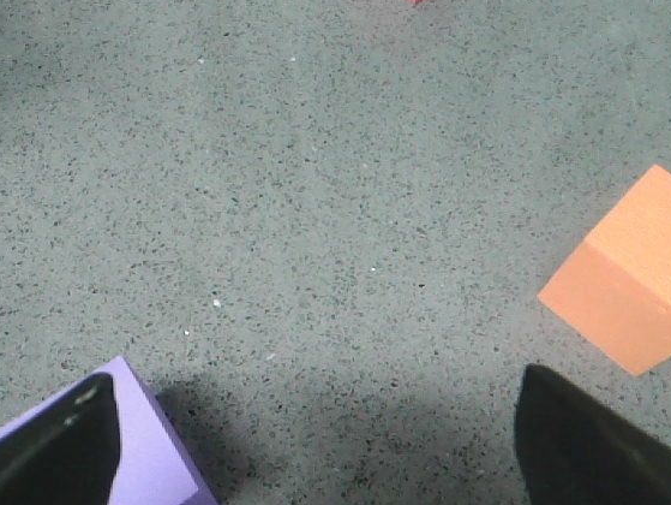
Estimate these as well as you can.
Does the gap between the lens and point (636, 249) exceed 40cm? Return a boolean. False
